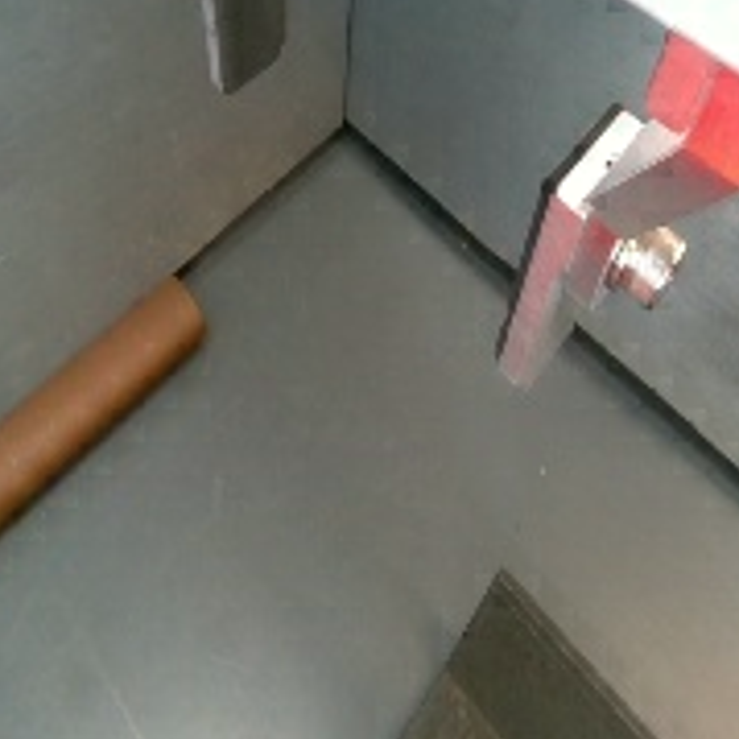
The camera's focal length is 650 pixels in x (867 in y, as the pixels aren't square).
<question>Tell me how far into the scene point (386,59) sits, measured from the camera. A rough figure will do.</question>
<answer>I'd say 39 cm.</answer>
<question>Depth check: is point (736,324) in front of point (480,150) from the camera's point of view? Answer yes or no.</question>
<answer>Yes</answer>
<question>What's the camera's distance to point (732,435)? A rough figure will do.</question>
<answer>Roughly 32 cm.</answer>
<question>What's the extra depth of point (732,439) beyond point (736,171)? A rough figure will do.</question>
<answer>Around 22 cm, I think.</answer>
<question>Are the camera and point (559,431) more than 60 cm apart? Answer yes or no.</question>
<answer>No</answer>
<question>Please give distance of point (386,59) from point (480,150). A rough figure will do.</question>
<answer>Around 8 cm, point to point.</answer>
